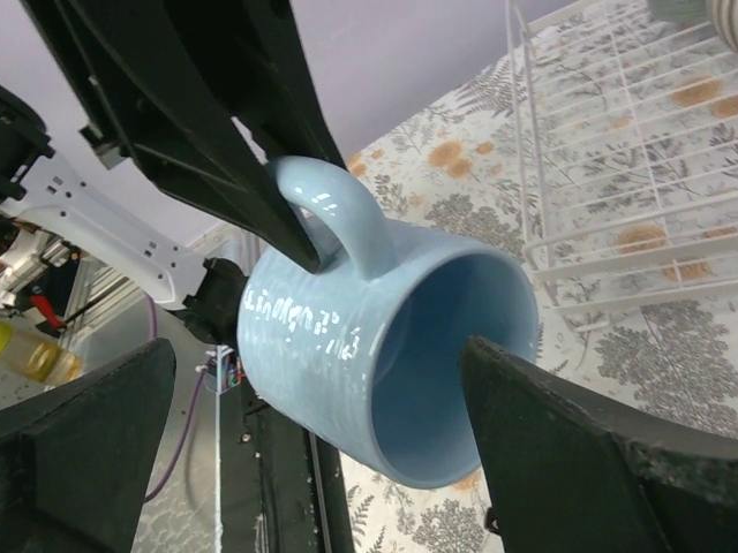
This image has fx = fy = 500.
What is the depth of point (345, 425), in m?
0.168
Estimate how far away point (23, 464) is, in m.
0.074
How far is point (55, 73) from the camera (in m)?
0.679
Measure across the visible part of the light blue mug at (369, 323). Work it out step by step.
True size ≈ 8.6 cm
Edge pixels: (313, 432), (419, 227)
Size in pixels = √((419 − 313)² + (432 − 227)²) = 231 px
